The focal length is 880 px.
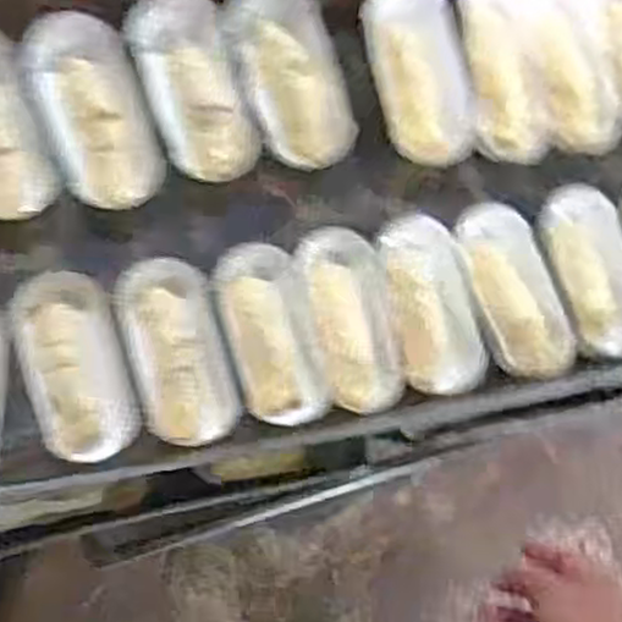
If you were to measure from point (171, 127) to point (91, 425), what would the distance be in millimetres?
248

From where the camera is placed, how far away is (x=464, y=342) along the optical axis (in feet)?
2.497

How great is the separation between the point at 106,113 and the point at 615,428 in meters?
0.779

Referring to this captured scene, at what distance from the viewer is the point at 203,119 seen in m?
0.734

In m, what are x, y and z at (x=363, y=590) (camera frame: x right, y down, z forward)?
(0.062, 0.335, 1.040)

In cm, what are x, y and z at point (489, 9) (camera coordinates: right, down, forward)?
(14.5, -25.3, 83.4)

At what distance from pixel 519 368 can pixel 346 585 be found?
390mm

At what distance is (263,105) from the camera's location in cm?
75.1

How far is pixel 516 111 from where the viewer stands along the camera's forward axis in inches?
32.66

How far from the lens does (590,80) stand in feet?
2.812

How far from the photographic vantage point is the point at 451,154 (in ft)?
2.624

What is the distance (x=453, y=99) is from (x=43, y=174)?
0.353m

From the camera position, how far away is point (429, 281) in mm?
769

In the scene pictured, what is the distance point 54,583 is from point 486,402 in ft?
1.595

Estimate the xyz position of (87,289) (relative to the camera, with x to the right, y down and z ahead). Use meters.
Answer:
(-0.172, -0.017, 0.666)

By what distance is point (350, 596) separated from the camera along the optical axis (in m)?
1.034

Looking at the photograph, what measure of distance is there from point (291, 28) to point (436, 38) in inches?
5.10

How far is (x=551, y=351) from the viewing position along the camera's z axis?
790mm
